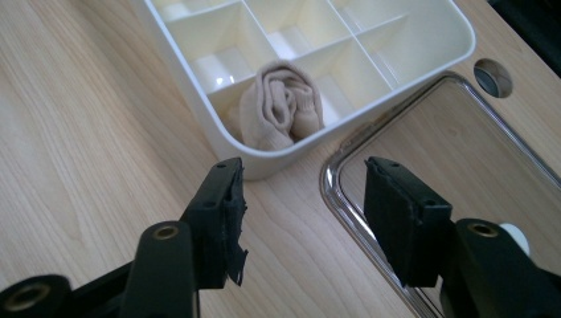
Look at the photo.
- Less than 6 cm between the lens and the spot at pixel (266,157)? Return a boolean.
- False
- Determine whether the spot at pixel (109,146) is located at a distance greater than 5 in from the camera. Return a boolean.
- True
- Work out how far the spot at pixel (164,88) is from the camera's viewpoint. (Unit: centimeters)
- 22.1 cm
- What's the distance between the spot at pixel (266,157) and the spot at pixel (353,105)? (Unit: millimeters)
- 136 mm
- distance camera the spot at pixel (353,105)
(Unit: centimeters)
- 24.8 cm
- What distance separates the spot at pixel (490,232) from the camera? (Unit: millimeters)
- 65 mm
